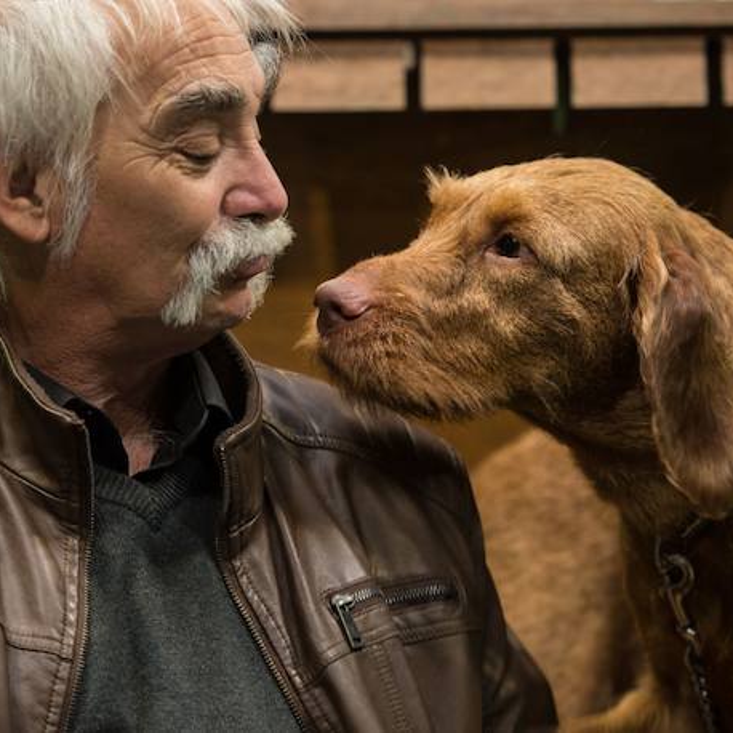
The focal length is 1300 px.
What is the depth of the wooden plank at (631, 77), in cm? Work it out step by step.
Opposite edges: (572, 73), (705, 71)
Real span ≈ 26.7 cm
Span in the image = √((705 - 572)² + (73 - 71)²) = 133 px
Distance = focal length · real span / span in the image = 1300 · 26.7 / 133 = 261.0 cm
